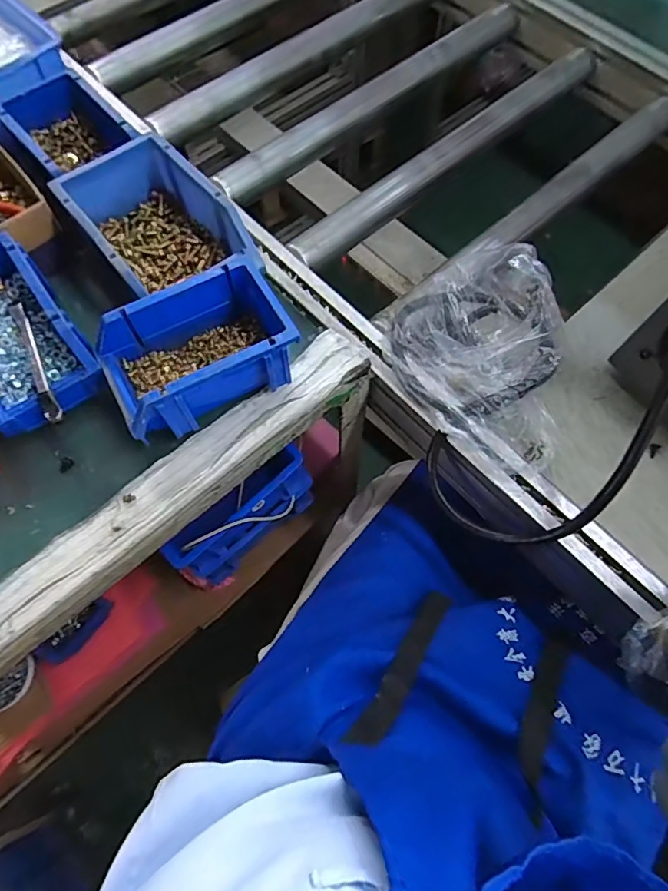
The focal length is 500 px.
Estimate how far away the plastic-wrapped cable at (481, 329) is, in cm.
49.2
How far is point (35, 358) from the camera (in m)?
0.441
